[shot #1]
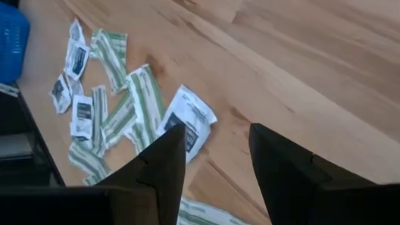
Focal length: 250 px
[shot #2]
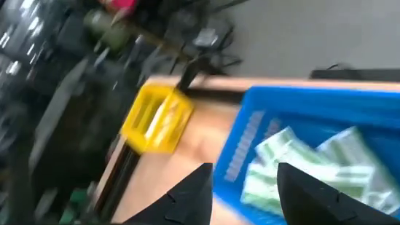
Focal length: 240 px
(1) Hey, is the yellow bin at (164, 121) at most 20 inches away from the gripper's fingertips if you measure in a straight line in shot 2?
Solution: yes
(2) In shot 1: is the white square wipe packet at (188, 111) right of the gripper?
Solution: no
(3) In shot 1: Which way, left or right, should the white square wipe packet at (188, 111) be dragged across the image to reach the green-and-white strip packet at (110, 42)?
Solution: left
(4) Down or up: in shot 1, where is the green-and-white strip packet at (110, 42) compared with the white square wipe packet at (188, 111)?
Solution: up
